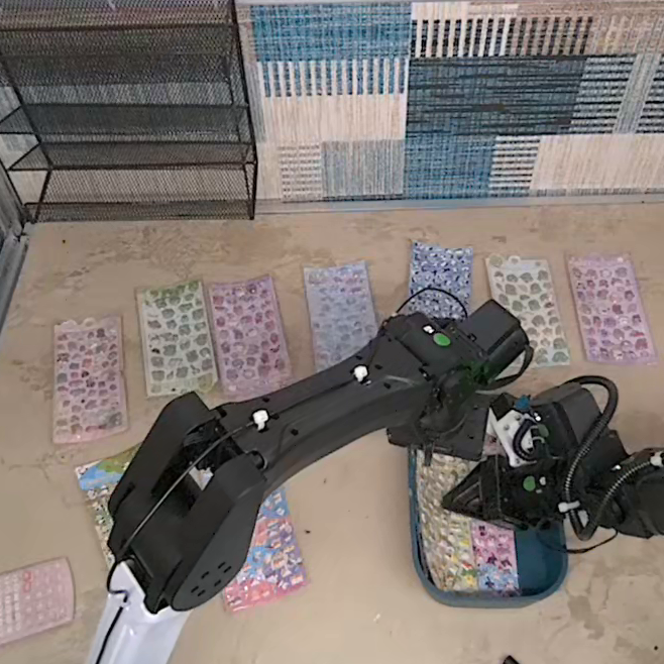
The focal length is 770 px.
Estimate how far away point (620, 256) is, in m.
1.154
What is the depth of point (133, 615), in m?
0.553
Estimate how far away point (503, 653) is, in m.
0.813
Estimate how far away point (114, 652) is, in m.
0.580
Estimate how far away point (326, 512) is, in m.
0.918
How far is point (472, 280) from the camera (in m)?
1.134
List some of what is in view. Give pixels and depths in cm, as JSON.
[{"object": "black wire mesh shelf", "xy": [95, 103], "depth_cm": 112.0}]
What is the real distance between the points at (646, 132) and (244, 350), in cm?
69.5
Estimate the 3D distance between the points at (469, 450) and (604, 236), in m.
0.546
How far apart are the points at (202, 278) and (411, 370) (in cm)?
59.4
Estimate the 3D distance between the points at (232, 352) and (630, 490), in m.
0.566
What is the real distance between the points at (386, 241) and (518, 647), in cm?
60.0
